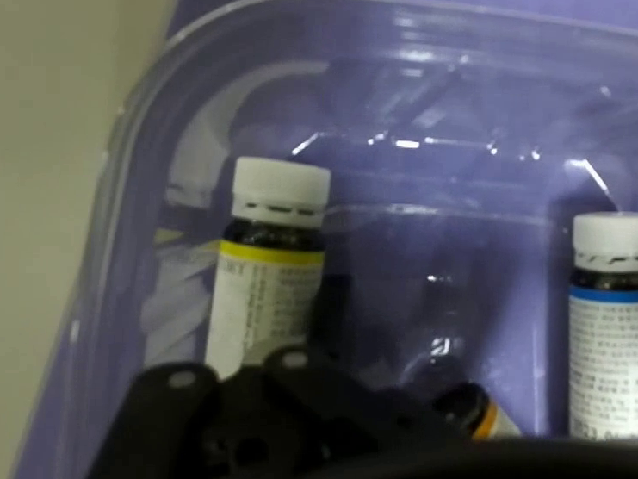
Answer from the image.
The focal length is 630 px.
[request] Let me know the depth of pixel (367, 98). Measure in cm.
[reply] 16.9
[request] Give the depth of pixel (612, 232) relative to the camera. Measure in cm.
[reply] 15.9
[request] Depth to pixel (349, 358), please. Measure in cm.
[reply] 17.3
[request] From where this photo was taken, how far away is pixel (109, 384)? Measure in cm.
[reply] 16.7
